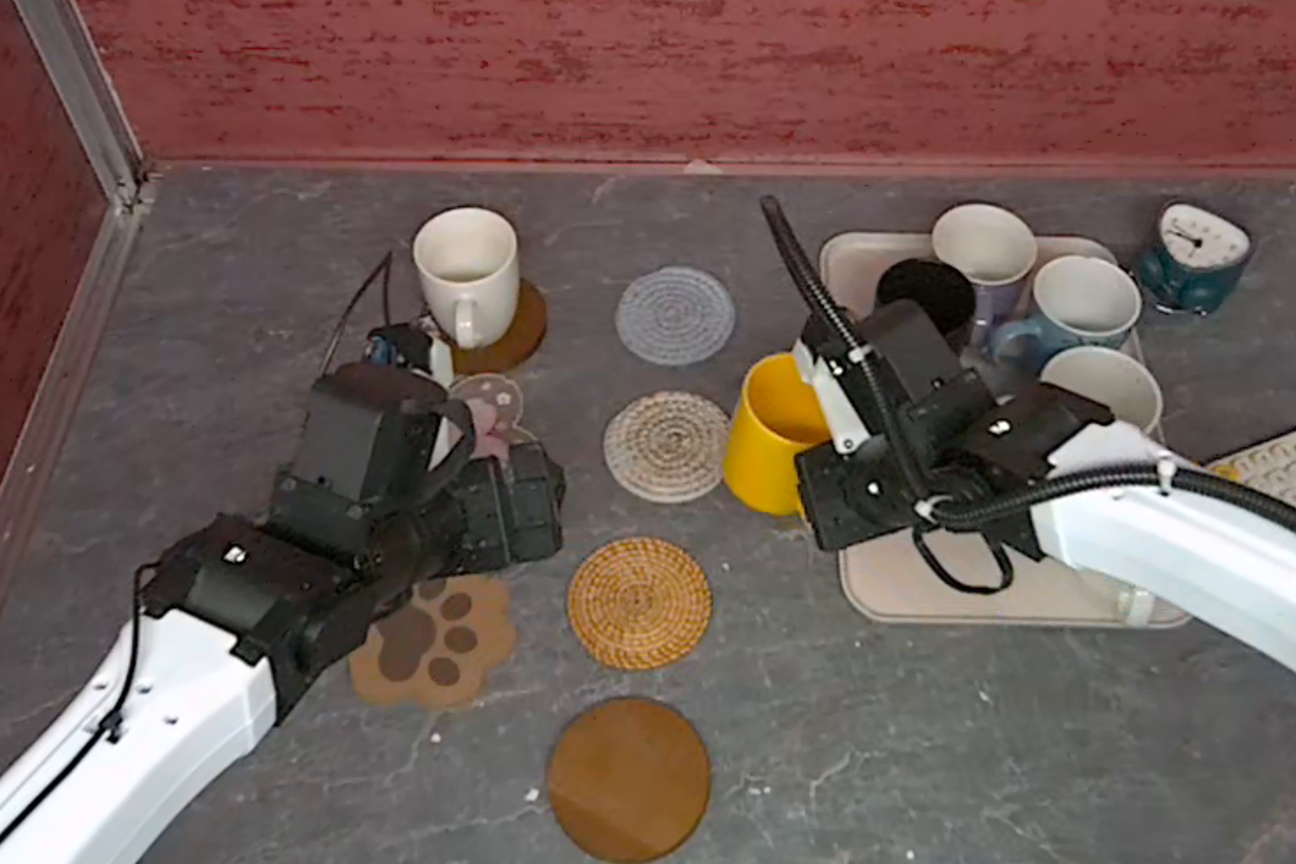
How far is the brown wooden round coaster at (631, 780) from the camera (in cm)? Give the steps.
Endpoints: (548, 780), (714, 780)
Physical size ~ 11.3 cm
Size in the image = 714 - 548 = 166 px
Focal length ~ 1280 px
Depth = focal length * physical size / size in the image = 1280 * 11.3 / 166 = 87.1 cm
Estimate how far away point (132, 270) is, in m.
1.183
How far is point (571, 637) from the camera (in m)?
0.937
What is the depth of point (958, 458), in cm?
65.0
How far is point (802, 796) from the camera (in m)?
0.867
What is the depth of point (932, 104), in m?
1.203
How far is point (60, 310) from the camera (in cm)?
118.9
